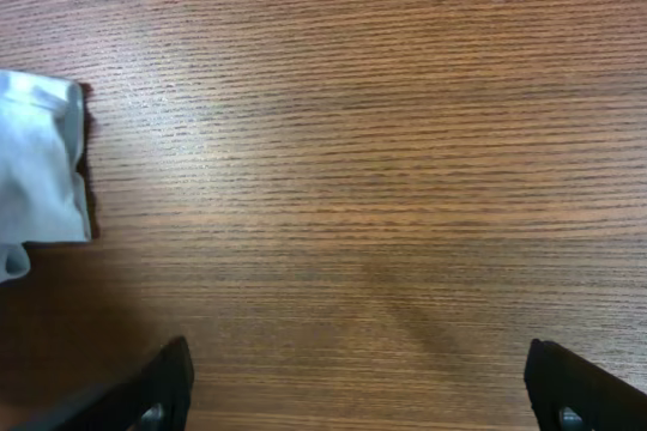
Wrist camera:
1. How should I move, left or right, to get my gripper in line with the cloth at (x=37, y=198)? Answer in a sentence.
Relative to the end effector, the cloth falls on the left.
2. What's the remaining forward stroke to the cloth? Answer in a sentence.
To be level with the cloth, the gripper must still advance 83 mm.
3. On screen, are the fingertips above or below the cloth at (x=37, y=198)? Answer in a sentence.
In the camera image, the fingertips are below the cloth at (x=37, y=198).
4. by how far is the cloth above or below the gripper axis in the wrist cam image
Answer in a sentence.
For the arm to point straight at the cloth, its up/down shift in the gripper's own frame is 8 mm up.
